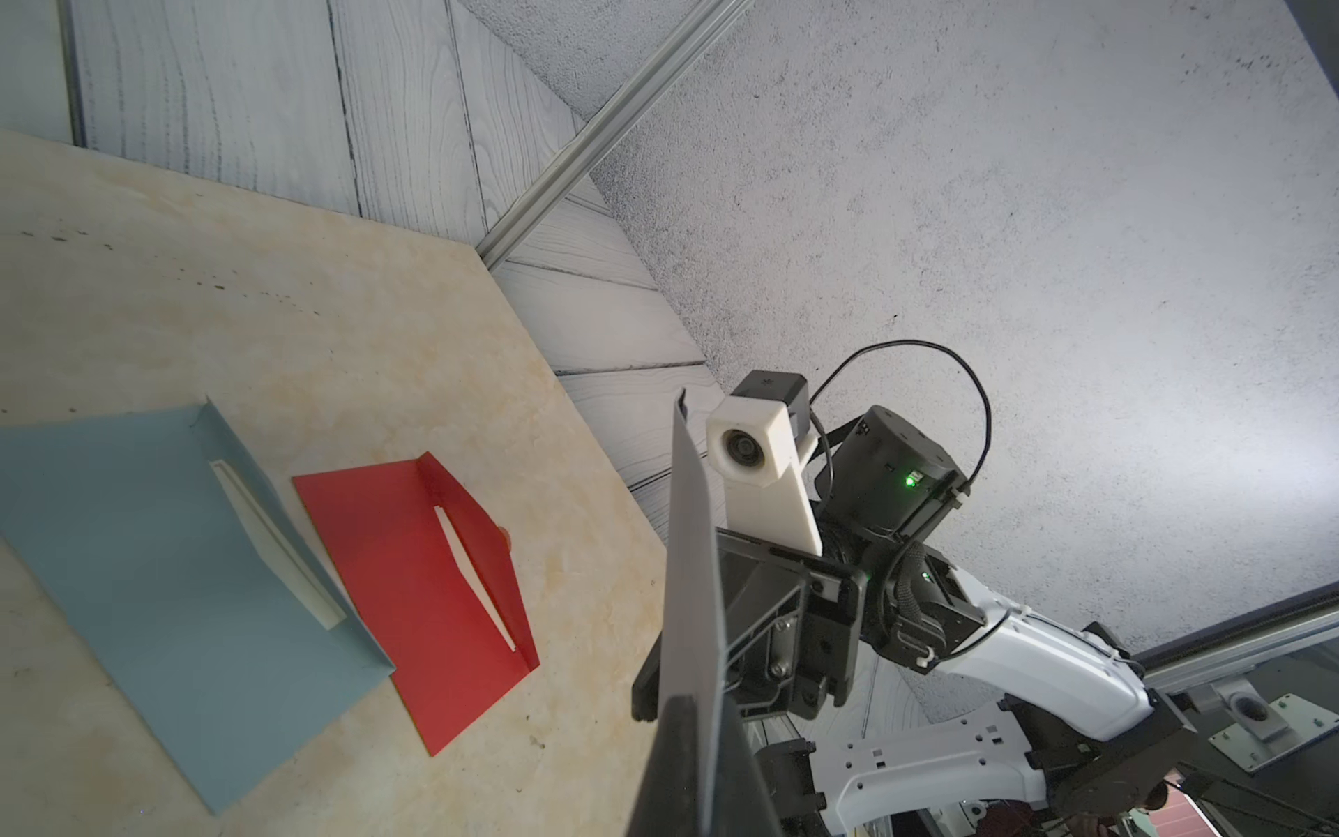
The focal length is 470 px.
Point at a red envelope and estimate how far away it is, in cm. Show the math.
Location: (369, 507)
Endpoints: (376, 465), (495, 701)
Size in the image = √((495 - 376)² + (701 - 465)²) = 264 px
True size ≈ 21.8 cm
Depth = focal length · true size / size in the image = 470 · 21.8 / 264 = 38.8 cm
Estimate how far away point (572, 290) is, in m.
0.746
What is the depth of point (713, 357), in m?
0.740
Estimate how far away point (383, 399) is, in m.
0.455
